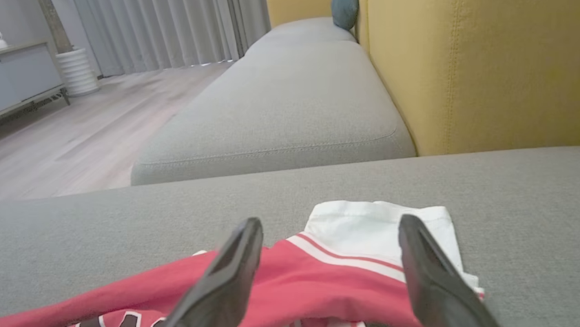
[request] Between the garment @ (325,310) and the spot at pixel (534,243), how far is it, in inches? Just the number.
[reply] 7.6
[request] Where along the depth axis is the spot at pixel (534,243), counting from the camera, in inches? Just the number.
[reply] 9.9
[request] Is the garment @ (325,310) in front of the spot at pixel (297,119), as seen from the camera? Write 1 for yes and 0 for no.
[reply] 1
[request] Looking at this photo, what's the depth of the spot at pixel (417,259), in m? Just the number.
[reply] 0.084
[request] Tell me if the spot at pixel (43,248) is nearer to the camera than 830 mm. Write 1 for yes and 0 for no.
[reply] 1
